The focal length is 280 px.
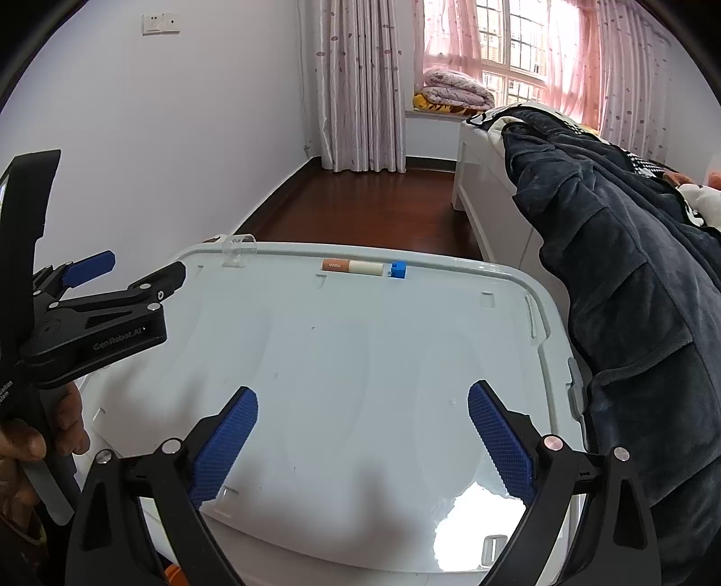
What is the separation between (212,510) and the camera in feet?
0.555

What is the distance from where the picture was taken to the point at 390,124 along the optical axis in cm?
147.1

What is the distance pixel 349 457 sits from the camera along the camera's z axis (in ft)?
0.698

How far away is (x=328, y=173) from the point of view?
1816 mm

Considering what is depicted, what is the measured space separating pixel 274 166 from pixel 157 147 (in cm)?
83.2

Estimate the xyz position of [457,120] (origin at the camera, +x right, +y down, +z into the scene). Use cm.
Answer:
(65.0, -132.8, 148.7)

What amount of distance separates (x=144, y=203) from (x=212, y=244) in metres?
0.374

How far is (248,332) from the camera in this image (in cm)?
31.4

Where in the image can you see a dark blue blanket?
[631,280]

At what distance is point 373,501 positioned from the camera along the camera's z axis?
185 mm

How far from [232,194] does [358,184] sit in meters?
0.893

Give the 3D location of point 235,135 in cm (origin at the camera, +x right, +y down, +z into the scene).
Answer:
(-52.3, -72.7, 87.1)

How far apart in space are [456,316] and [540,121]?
0.652 m

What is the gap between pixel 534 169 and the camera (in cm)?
38.5

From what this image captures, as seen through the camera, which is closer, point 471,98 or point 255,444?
point 255,444

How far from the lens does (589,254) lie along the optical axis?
10.48 inches

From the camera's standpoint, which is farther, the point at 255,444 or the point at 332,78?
the point at 332,78

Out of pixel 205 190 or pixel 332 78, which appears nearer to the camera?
pixel 205 190
